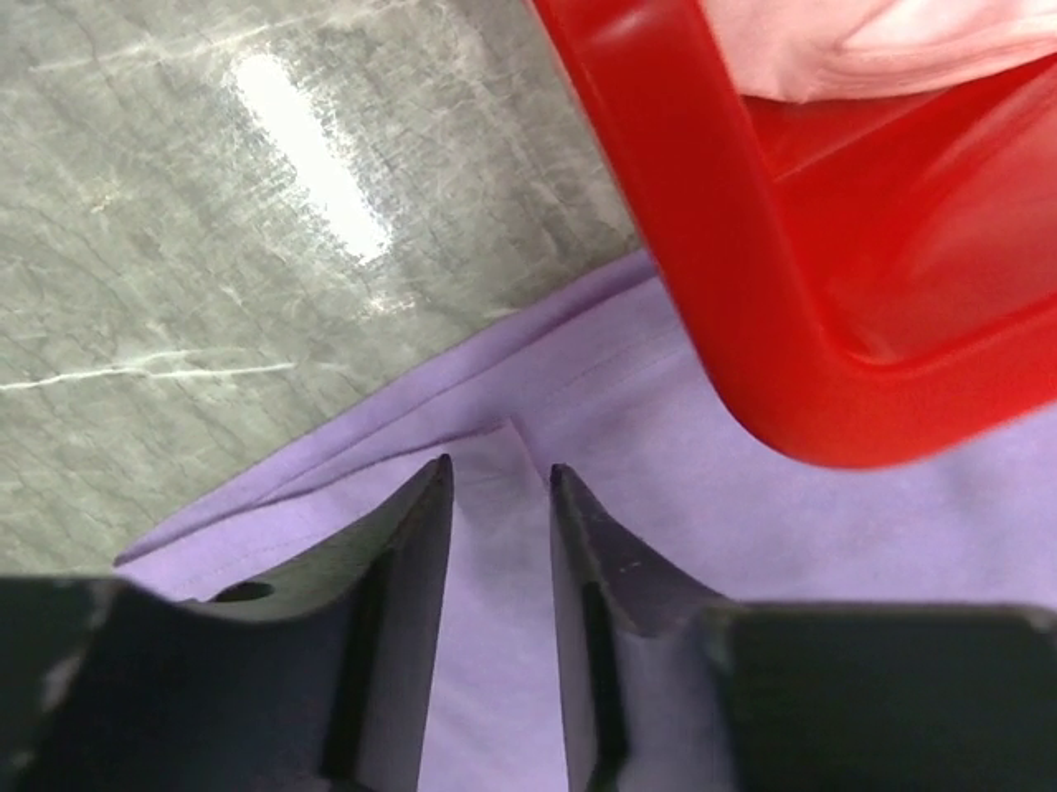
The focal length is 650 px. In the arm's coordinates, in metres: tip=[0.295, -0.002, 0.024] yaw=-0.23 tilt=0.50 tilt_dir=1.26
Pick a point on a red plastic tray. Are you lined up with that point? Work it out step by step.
Red plastic tray: pixel (831, 320)
Going straight down, the gripper lands at: (500, 446)
Gap right in the image: about 0.037 m
Gap up in the image: about 0.054 m
Image right, in the arm's axes = (cos(yaw), sin(yaw)) = (cos(-0.23), sin(-0.23)) = (0.974, -0.228)
Image up, in the arm's axes = (-sin(yaw), cos(yaw)) = (0.228, 0.974)
Move = gap right * image right + gap up * image up = 0.037 * (0.974, -0.228) + 0.054 * (0.228, 0.974) = (0.048, 0.044) m
Goal = tip + move = (0.295, -0.002) + (0.048, 0.044) = (0.343, 0.042) m
Distance to move = sqrt(0.048^2 + 0.044^2) = 0.065 m
Lined up (within 0.02 m)? 0.065 >= 0.02, so no
